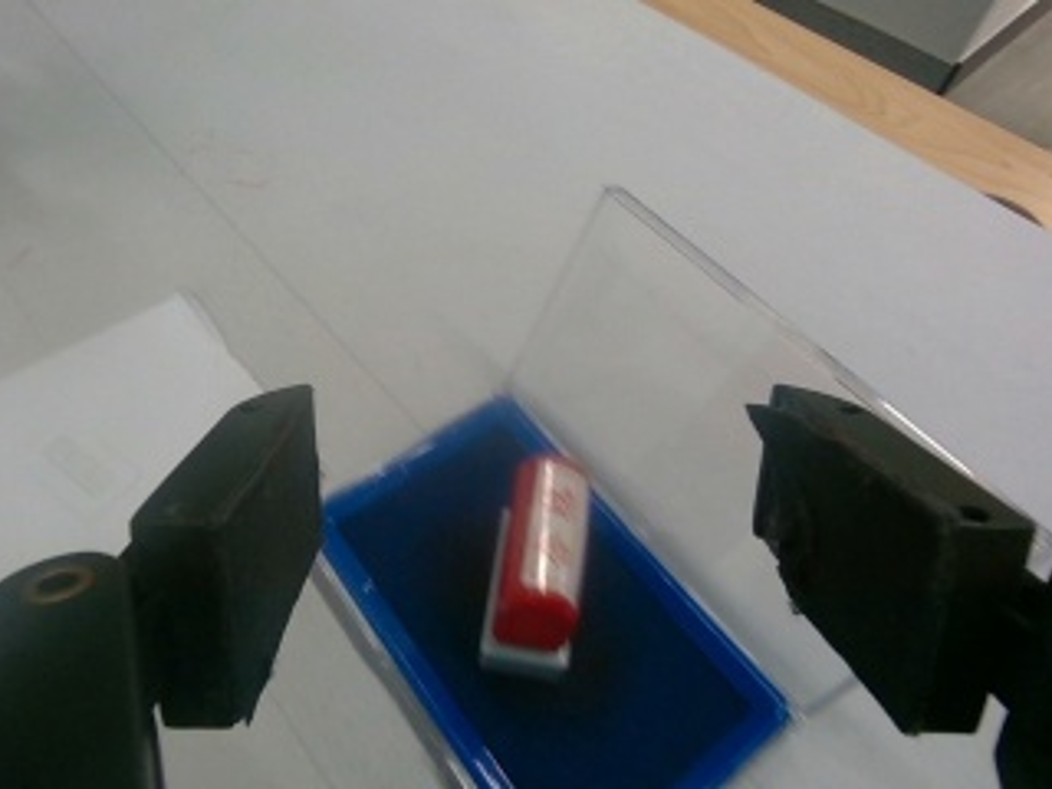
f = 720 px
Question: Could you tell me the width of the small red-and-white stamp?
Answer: 2 cm

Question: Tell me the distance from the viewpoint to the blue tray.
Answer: 20 cm

